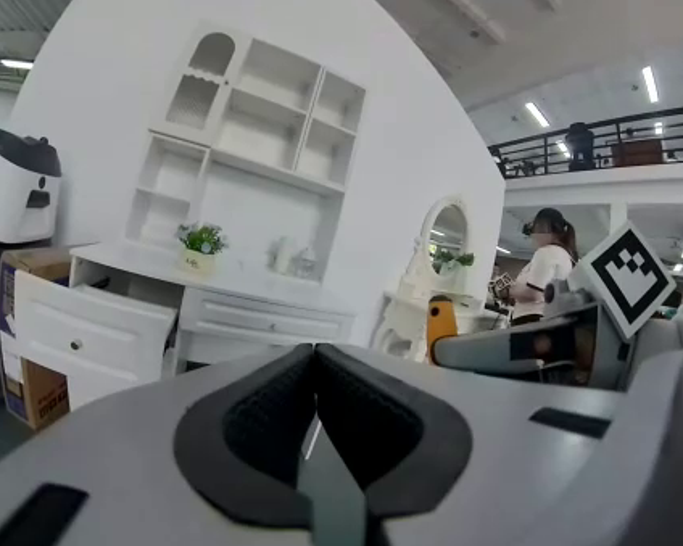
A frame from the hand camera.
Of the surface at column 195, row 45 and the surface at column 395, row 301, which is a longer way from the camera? Between the surface at column 395, row 301 and the surface at column 195, row 45, the one that lies farther from the camera is the surface at column 395, row 301.
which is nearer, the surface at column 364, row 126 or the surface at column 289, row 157 Comparing how far the surface at column 364, row 126 and the surface at column 289, row 157 are from the camera, the nearer is the surface at column 289, row 157.
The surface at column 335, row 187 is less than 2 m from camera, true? Yep
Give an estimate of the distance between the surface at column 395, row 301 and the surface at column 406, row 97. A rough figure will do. In the real scene, the surface at column 395, row 301 and the surface at column 406, row 97 are separated by 1.5 m, point to point.
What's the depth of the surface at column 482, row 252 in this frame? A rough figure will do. The depth of the surface at column 482, row 252 is 2.2 m.
